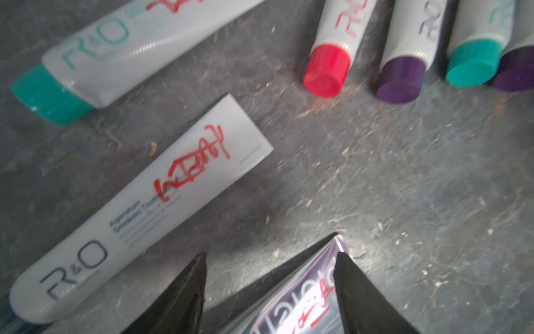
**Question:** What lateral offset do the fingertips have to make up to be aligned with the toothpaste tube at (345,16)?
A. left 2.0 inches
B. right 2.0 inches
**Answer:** B.

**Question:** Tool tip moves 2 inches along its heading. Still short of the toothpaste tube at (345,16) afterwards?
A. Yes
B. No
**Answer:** A.

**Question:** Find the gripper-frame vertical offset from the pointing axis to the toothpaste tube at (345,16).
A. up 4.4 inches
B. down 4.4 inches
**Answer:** A.

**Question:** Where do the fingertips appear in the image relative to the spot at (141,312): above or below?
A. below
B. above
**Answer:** B.

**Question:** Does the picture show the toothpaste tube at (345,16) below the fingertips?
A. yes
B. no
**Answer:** B.

